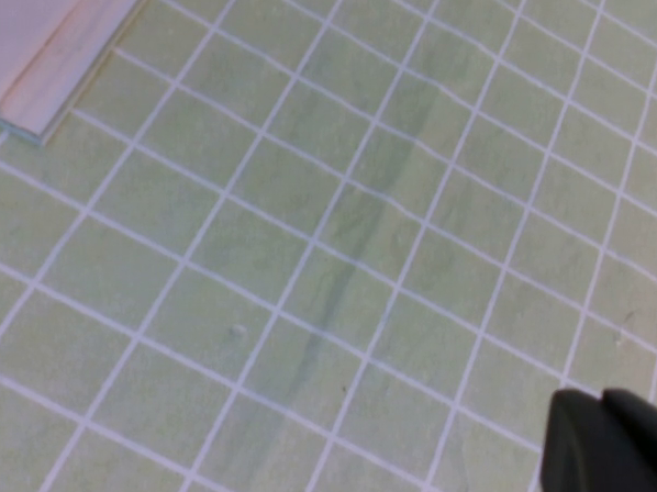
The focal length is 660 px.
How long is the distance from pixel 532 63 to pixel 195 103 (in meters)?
0.205

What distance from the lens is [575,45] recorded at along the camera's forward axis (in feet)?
1.379

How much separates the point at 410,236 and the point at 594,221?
11.4cm

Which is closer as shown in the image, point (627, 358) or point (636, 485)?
point (636, 485)

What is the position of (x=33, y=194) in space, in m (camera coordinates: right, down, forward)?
(-0.131, -0.023, 0.300)

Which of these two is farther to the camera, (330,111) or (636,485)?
(330,111)

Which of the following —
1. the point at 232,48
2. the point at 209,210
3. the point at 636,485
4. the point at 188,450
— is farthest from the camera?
the point at 232,48

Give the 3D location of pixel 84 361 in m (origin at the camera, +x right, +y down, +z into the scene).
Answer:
(-0.103, 0.049, 0.282)

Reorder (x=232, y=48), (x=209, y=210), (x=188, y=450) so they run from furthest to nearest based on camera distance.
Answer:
1. (x=232, y=48)
2. (x=209, y=210)
3. (x=188, y=450)

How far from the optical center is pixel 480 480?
311 millimetres

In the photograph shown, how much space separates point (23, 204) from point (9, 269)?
30mm

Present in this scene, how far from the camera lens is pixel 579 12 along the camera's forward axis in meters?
0.431

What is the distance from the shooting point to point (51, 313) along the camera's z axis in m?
0.285

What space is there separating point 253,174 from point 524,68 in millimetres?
184

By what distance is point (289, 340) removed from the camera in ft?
1.012

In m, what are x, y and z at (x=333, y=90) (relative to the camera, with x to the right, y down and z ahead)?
(0.003, -0.084, 0.361)

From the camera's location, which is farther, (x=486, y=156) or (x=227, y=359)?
(x=486, y=156)

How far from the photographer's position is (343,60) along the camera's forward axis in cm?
37.0

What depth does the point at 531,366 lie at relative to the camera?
0.338 m

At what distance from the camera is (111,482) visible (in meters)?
0.270

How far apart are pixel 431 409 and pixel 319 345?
6.2 cm

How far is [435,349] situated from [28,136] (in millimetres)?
215

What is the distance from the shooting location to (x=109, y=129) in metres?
0.320
